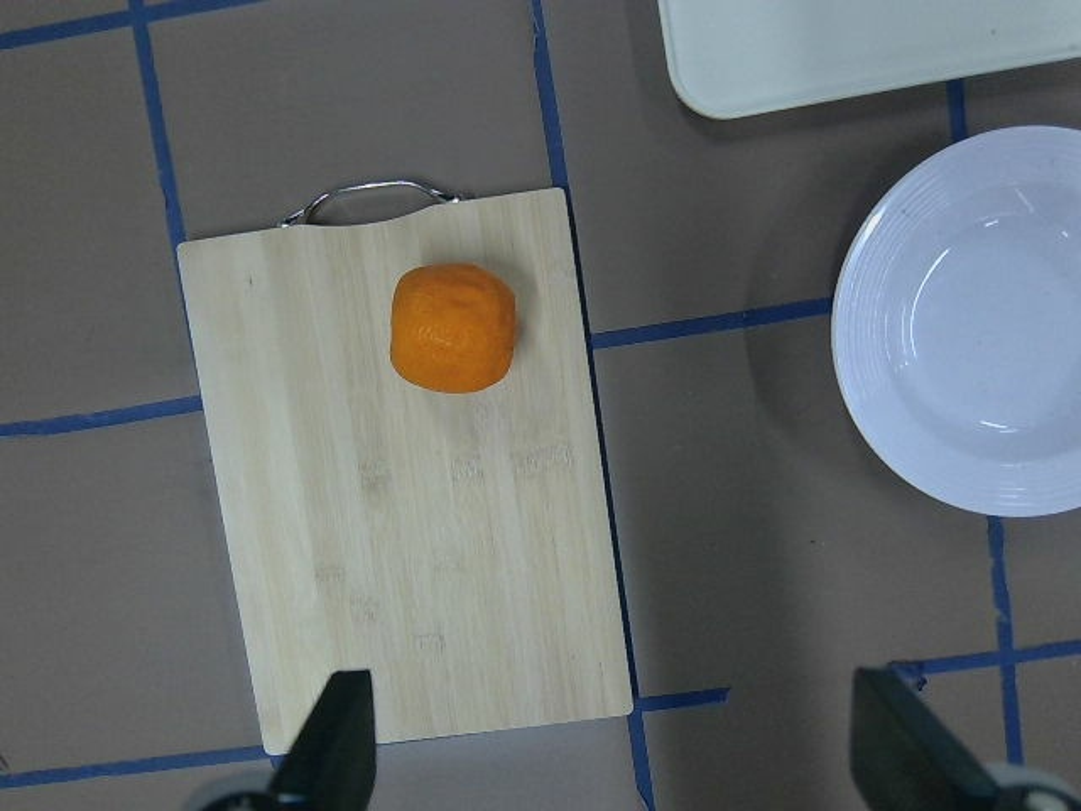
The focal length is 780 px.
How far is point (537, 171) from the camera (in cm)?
47.9
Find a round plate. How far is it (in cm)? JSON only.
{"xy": [958, 288], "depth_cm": 47.4}
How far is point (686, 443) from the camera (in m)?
0.494
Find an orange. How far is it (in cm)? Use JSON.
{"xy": [451, 311], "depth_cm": 40.8}
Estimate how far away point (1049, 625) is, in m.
0.500
